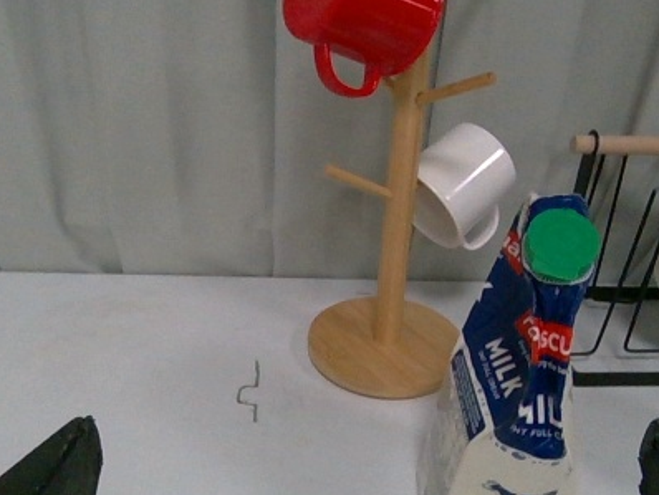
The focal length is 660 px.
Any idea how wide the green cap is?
About 1.2 inches.

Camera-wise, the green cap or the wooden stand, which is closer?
The green cap.

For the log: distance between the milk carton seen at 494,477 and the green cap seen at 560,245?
About 4.6 inches.

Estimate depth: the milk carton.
About 12.4 inches.

